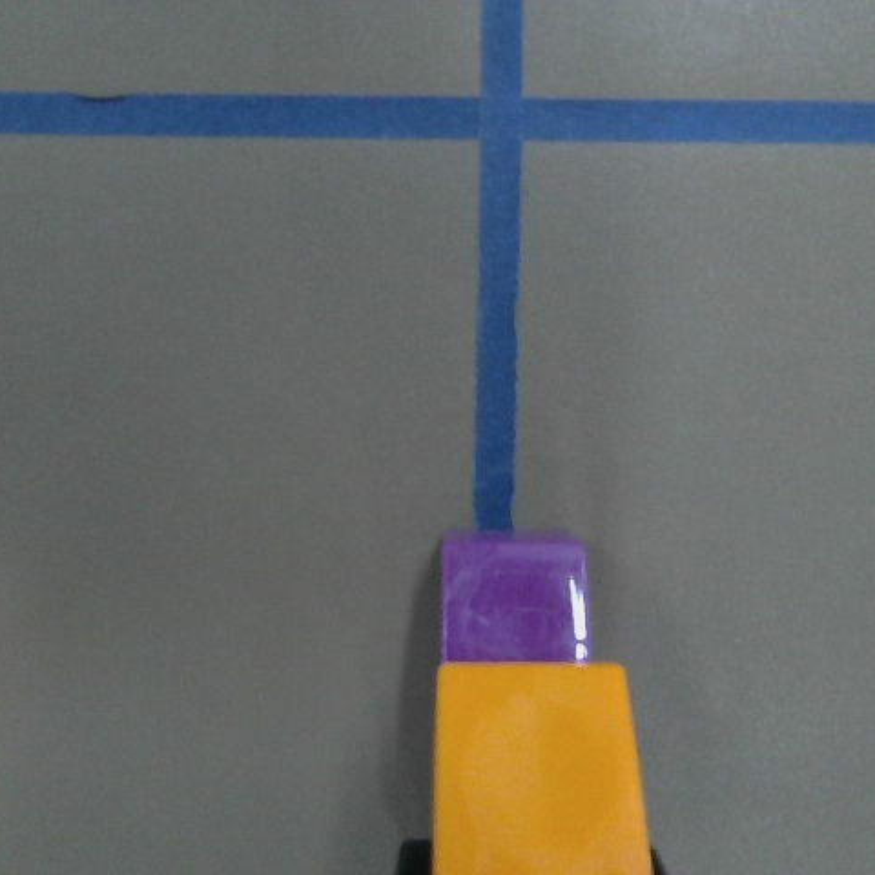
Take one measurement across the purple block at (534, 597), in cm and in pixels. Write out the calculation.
Actual size ≈ 3.1 cm
Endpoints: (441, 598), (587, 597)
Size in pixels = sqrt((587 - 441)^2 + (598 - 597)^2) = 146 px
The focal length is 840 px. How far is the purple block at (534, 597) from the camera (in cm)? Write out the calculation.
Distance from the camera = focal length * actual size / size in pixels = 840 * 3.1 / 146 = 17.8 cm
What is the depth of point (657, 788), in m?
0.205
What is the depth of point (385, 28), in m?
0.201
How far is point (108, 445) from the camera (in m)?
0.204
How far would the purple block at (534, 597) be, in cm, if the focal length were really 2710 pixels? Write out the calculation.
Distance from the camera = focal length * actual size / size in pixels = 2710 * 3.1 / 146 = 57.5 cm
